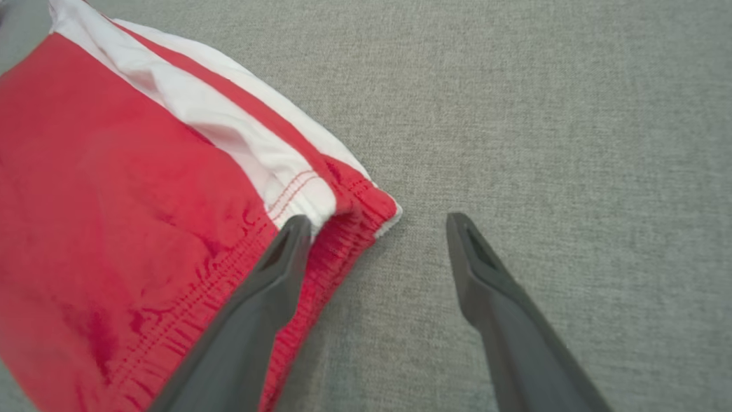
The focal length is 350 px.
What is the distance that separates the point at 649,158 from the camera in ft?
0.423

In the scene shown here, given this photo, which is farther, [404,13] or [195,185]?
[404,13]

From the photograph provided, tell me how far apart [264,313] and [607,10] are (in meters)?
0.203

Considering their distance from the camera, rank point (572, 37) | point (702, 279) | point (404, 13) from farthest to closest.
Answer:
point (404, 13)
point (572, 37)
point (702, 279)

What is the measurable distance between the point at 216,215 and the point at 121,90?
12.3cm

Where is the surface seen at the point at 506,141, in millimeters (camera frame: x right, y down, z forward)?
(59, -27, 144)

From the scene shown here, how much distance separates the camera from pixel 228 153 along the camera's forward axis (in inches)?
6.09

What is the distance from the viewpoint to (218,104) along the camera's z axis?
156 mm

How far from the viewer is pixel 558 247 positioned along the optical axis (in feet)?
0.407

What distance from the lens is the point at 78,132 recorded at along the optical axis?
0.187 m

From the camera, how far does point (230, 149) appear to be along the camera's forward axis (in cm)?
15.4

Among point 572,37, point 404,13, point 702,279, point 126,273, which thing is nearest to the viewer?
point 702,279

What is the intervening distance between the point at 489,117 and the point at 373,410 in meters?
0.124

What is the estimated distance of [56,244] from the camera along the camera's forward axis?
0.512ft

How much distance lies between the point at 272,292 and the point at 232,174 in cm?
8.3

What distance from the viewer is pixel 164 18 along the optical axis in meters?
0.251

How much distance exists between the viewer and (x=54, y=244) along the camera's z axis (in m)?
0.156

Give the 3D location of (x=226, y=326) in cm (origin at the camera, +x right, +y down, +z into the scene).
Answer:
(-2.8, 2.4, 6.9)

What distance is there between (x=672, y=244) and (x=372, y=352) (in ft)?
0.363

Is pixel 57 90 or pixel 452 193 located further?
pixel 57 90

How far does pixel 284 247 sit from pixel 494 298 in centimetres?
5.3

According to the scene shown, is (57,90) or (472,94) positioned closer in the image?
(472,94)

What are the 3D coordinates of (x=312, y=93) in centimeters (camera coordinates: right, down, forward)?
(-2.8, -5.9, 17.9)
